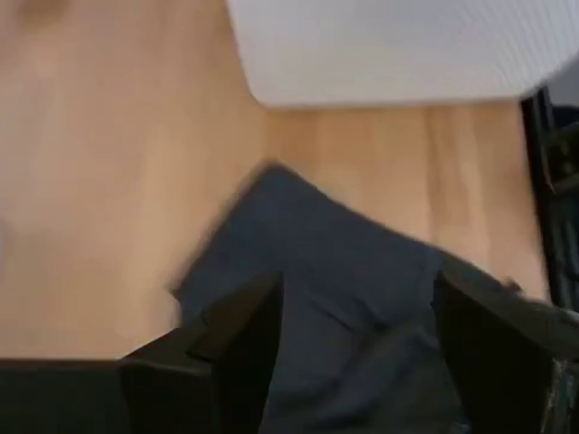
- Find the depth of the spot at pixel column 538, row 110. [cm] Roughly is fine.
= 37
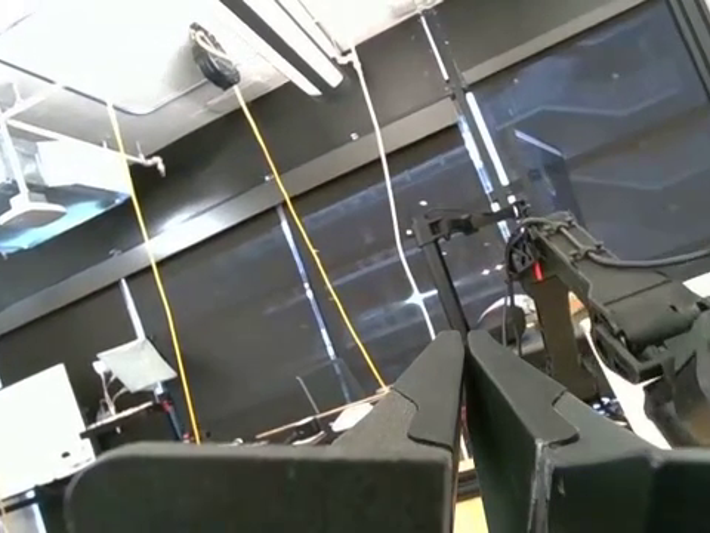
- Find the depth of the spot at pixel column 391, row 190. [cm] Roughly is fine.
= 279
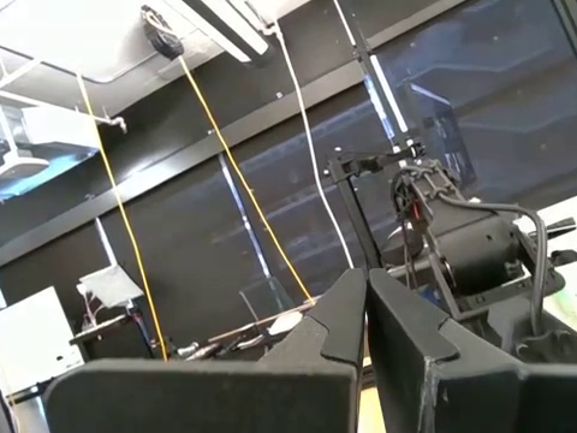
- Find the depth of the spot at pixel column 559, row 111. [cm] Roughly is fine.
= 261
